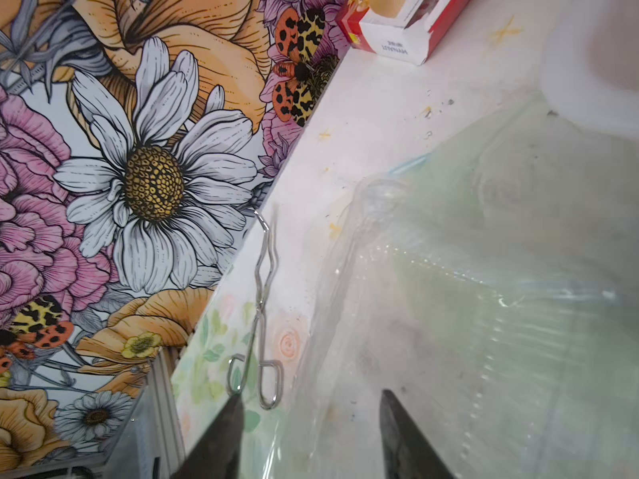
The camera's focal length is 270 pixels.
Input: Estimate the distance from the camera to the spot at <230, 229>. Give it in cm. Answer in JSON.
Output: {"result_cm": 47.3}
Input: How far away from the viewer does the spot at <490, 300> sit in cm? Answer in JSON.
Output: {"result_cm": 19.0}
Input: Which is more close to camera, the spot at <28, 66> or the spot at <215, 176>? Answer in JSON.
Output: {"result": "spot at <28, 66>"}
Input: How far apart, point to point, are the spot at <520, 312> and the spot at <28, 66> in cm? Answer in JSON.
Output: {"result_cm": 49.4}
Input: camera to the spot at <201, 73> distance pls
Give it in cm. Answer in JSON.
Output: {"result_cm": 35.6}
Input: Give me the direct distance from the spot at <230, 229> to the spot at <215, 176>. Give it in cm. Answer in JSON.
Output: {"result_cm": 9.3}
